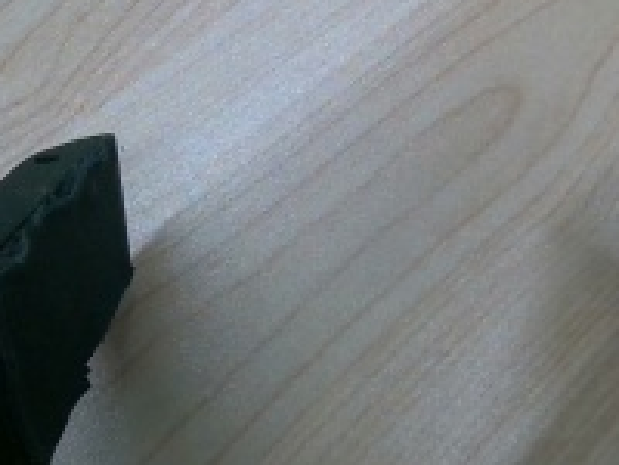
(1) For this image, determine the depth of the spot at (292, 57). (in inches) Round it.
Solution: 5 inches
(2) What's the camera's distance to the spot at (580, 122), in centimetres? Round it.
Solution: 11 centimetres
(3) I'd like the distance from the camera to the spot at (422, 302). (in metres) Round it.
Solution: 0.10 metres
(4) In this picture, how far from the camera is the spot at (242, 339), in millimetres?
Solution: 101 millimetres
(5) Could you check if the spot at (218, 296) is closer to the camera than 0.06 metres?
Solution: nope
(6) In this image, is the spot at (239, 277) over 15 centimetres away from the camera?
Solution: nope
